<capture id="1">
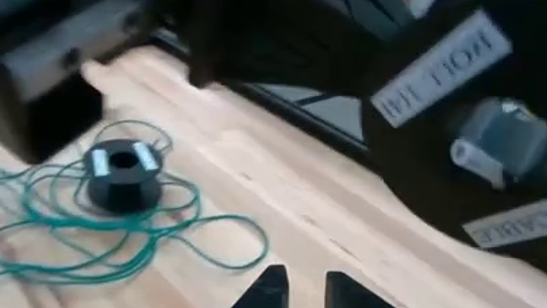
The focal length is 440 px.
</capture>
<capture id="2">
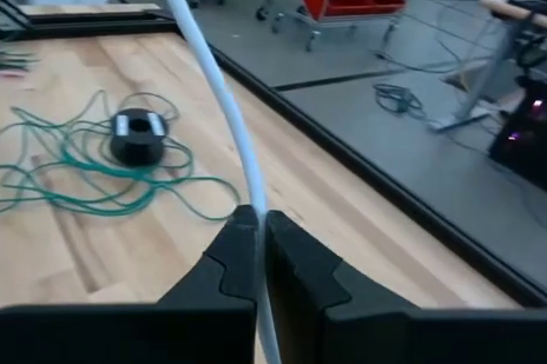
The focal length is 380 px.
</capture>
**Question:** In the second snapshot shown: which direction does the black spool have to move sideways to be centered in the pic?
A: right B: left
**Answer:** A

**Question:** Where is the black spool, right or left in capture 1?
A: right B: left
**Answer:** B

